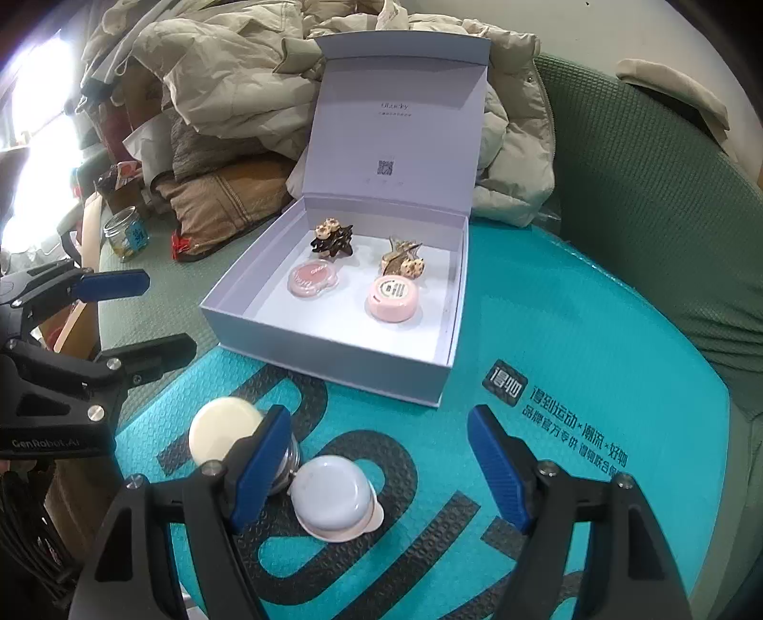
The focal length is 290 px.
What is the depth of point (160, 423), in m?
0.211
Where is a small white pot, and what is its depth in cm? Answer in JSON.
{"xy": [332, 496], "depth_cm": 13.0}
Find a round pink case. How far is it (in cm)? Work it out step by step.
Pixel: (393, 298)
Edges: (367, 297), (418, 300)
Apparent span = √((418 - 367)² + (300 - 297)²) = 51 px
Actual span ≈ 4.9 cm
Distance = focal length · actual span / apparent span = 290 · 4.9 / 51 = 27.9 cm
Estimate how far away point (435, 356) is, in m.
0.260
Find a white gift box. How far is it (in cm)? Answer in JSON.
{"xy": [334, 353], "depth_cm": 21.5}
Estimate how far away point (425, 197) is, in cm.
32.4
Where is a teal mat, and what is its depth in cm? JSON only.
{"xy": [548, 334], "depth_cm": 28.4}
